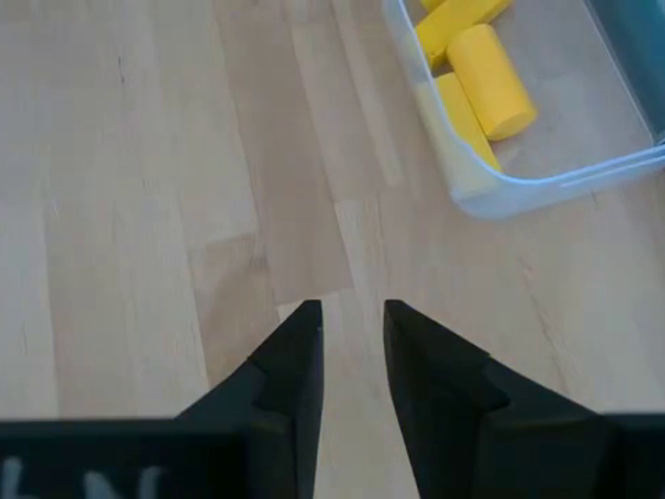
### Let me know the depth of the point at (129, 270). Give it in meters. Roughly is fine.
I'd estimate 0.28 m.

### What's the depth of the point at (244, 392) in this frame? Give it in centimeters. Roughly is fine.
6 cm, roughly.

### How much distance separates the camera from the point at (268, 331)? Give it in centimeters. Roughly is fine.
Maybe 27 cm.

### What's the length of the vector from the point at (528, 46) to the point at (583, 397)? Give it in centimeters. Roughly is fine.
~22 cm

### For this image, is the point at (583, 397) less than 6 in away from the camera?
Nope

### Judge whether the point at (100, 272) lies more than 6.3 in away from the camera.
Yep

